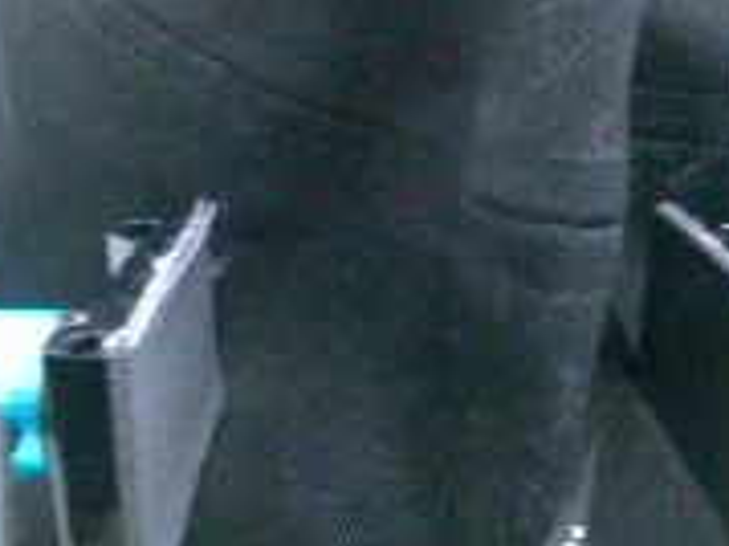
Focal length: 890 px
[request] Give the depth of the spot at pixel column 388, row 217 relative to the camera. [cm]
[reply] Roughly 11 centimeters
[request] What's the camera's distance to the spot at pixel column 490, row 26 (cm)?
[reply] Roughly 10 centimeters
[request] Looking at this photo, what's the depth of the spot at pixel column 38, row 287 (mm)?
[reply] Roughly 117 millimeters
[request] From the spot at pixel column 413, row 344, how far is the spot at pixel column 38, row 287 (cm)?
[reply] Roughly 5 centimeters
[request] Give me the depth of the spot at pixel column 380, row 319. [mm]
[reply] Roughly 116 millimeters
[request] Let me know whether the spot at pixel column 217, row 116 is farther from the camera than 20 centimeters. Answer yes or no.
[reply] No
